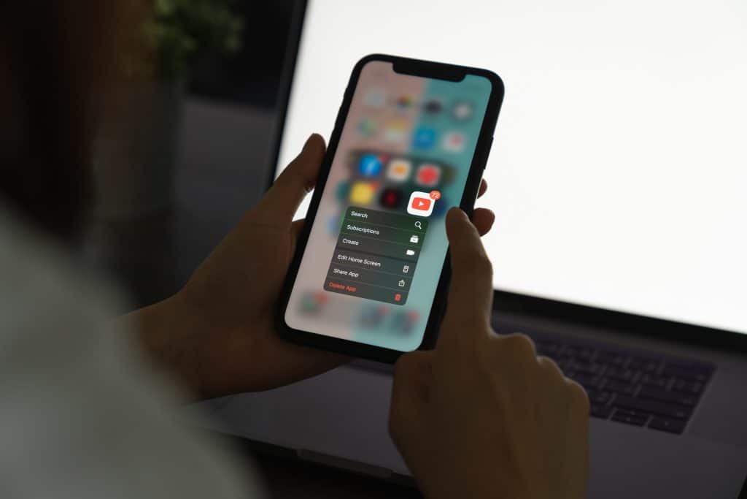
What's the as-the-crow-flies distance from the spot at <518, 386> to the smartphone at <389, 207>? Approx. 14.7 cm
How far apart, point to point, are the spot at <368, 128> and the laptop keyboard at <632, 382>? Approx. 21.0 cm
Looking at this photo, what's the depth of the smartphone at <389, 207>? Approx. 58.4 cm
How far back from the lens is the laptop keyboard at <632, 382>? Approx. 62.7 cm
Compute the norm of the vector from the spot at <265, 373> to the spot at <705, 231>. Approx. 27.4 cm
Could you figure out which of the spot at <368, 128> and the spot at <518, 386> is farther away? The spot at <368, 128>
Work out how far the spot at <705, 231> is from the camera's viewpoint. Approx. 65.0 cm
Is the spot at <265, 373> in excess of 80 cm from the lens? No
